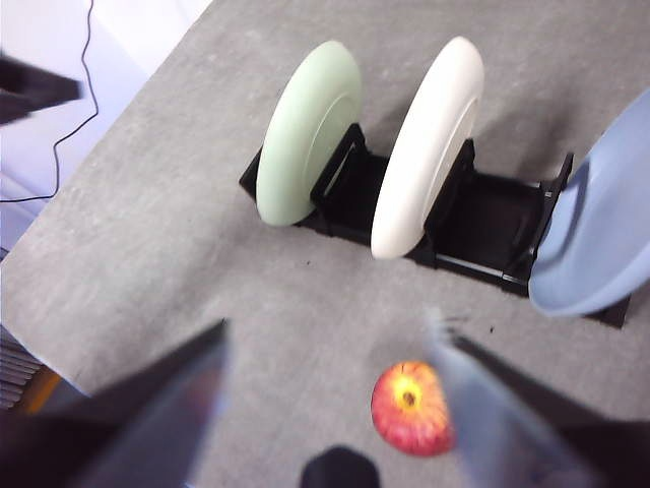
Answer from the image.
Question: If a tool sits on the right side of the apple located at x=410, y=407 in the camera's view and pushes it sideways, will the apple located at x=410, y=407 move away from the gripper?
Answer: no

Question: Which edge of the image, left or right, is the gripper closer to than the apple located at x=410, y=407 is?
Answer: left

